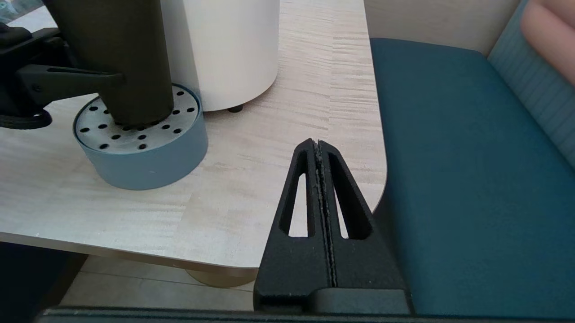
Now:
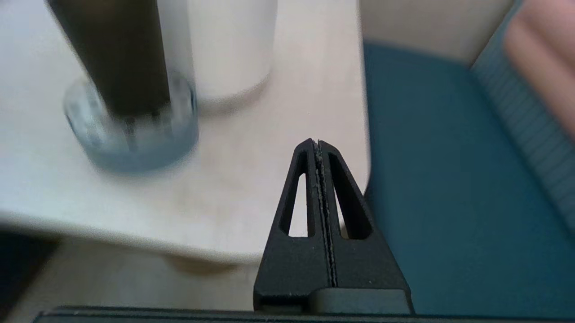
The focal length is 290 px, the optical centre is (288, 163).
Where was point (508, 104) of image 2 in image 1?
[531, 91]
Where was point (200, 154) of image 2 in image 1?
[209, 164]
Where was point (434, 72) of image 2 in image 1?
[448, 64]
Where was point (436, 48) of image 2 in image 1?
[449, 39]
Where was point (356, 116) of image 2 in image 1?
[369, 114]
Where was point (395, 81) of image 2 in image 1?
[408, 76]
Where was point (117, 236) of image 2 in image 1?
[128, 252]
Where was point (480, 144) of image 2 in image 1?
[504, 135]
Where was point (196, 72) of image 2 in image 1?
[201, 80]
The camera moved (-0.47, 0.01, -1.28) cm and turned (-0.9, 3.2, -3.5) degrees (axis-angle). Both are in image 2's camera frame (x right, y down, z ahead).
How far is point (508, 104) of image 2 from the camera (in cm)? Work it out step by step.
Match in image 1: (531, 91)
Lens distortion: small
With the camera's turn undone = (531, 91) rotated by (0.9, -3.2, 3.5) degrees = (509, 103)
Disparity in x = 509 − 508 = 1 px, too small to triangulate
Depth by eye ≈ 93.3 cm
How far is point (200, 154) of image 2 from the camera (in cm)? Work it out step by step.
Match in image 1: (209, 164)
Lens distortion: small
With the camera's turn undone = (209, 164) rotated by (0.9, -3.2, 3.5) degrees = (192, 154)
Disparity in x = 192 − 200 = -8 px, too small to triangulate
Depth by eye ≈ 32.8 cm
